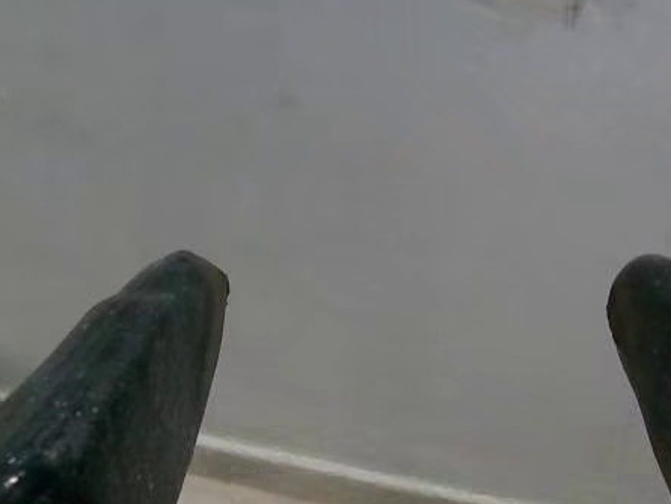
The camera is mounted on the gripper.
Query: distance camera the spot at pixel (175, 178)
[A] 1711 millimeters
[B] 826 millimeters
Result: [B]
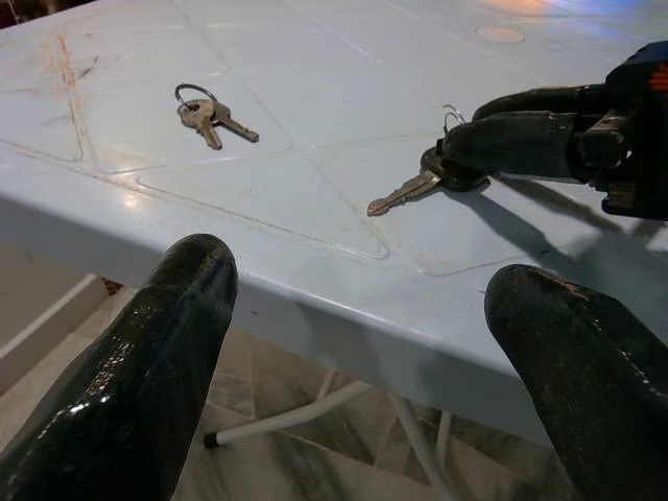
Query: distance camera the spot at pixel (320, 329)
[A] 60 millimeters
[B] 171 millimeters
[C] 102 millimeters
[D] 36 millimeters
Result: [B]
